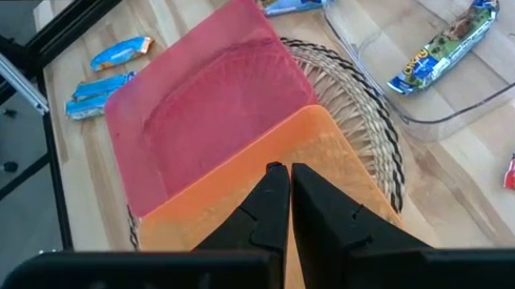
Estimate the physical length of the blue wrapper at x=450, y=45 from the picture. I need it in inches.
around 5.1 inches
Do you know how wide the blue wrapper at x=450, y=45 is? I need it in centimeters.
Around 3.5 centimeters across.
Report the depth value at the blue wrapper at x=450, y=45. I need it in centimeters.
The depth is 35.0 centimeters.
